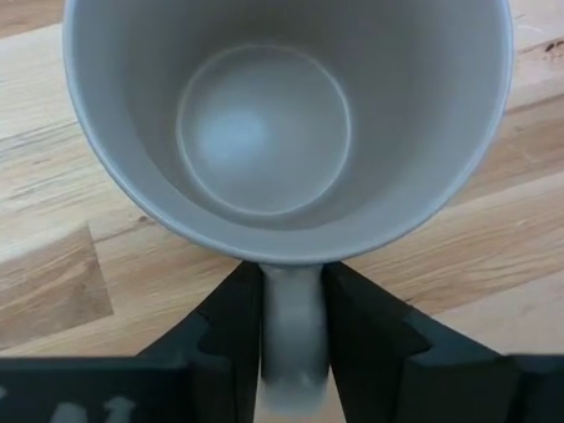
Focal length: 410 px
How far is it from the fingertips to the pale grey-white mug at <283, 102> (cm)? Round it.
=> 7
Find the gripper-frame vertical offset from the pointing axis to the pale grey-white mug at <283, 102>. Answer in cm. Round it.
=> up 4
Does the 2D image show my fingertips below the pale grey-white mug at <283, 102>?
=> yes
